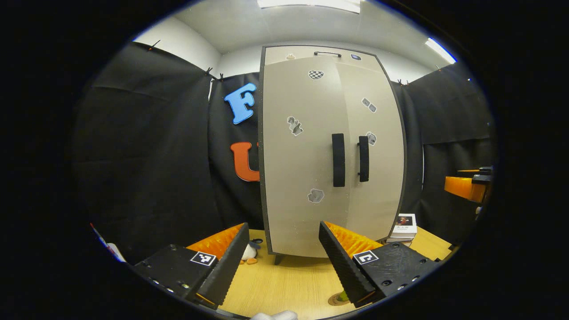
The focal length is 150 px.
**Question:** Compute the depth of the cabinet @ column 330, row 150 in camera coordinates.
**Answer:** Roughly 27.8 centimeters.

**Question:** Compute the depth of pixel column 250, row 144 in camera coordinates.
**Answer:** Roughly 91.8 centimeters.

**Question:** Compute the depth of pixel column 276, row 121 in camera coordinates.
**Answer:** Roughly 30.1 centimeters.

**Question:** Compute the depth of pixel column 265, row 156 in camera coordinates.
**Answer:** Roughly 30.7 centimeters.

**Question:** Compute the depth of pixel column 236, row 148 in camera coordinates.
**Answer:** Roughly 92.2 centimeters.

